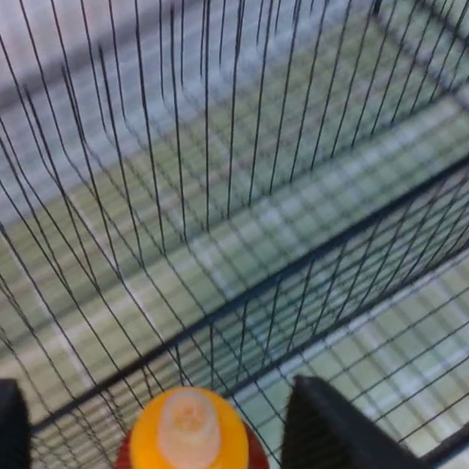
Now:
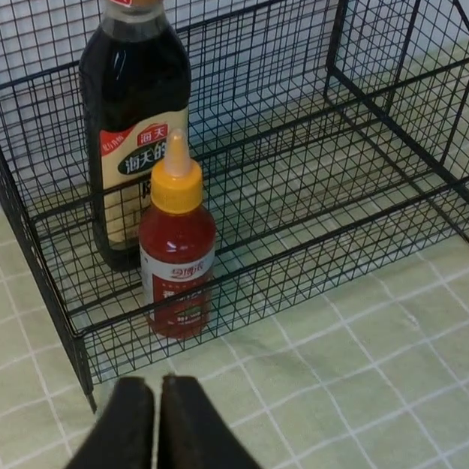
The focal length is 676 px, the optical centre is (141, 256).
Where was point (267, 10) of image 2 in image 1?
out of view
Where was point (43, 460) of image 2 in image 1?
out of view
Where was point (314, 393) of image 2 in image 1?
out of view
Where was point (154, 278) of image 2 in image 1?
out of view
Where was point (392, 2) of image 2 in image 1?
out of view
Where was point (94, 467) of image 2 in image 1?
on the gripper
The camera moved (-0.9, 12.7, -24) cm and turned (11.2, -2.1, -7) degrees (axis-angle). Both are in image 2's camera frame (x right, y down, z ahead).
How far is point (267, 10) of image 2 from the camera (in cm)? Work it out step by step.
In image 1: out of view, so can't triangulate
Estimated depth ≈ 60.3 cm
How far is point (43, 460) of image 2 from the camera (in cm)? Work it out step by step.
In image 1: out of view, so can't triangulate
Estimated depth ≈ 49.3 cm
